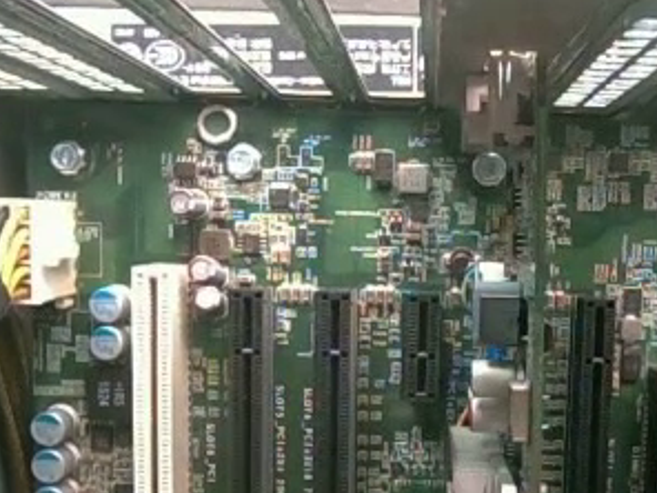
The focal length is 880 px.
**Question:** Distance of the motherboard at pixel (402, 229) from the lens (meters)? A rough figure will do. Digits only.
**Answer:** 0.21

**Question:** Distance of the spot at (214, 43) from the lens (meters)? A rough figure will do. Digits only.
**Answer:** 0.15

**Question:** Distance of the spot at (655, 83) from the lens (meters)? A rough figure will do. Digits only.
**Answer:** 0.16

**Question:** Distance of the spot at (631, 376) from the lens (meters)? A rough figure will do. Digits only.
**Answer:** 0.20

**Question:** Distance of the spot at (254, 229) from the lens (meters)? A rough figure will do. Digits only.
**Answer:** 0.22

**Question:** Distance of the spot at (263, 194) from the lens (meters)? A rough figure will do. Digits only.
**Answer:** 0.22

